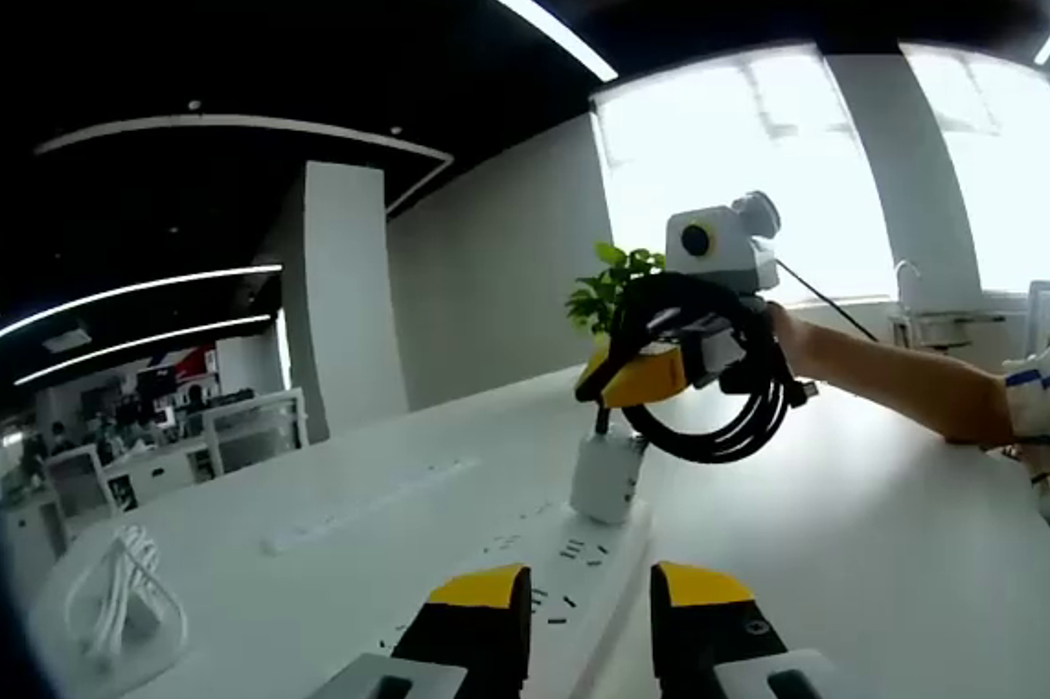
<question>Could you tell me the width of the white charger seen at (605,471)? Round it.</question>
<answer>The real-world width of the white charger seen at (605,471) is close to 3 cm.</answer>
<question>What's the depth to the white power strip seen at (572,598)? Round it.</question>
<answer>The white power strip seen at (572,598) is at a depth of 16 cm.</answer>
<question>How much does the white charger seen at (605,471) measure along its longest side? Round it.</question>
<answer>Along its longest axis, the white charger seen at (605,471) measures 5 cm.</answer>
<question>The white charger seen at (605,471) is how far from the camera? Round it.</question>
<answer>Seen from the camera, the white charger seen at (605,471) lies at a depth of 21 cm.</answer>
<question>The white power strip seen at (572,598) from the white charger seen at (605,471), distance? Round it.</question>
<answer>Between the white power strip seen at (572,598) and the white charger seen at (605,471), the distance is 7 cm.</answer>
